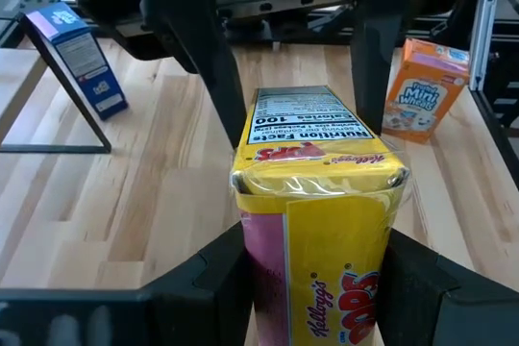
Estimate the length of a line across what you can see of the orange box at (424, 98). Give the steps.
Physical span ~ 12.6 cm
Edge pixels: (411, 140), (441, 46)
Apparent span = sqrt((441 - 411)**2 + (140 - 46)**2) = 99 px
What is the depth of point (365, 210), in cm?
7.2
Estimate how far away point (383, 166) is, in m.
0.073
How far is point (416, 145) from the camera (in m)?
0.431
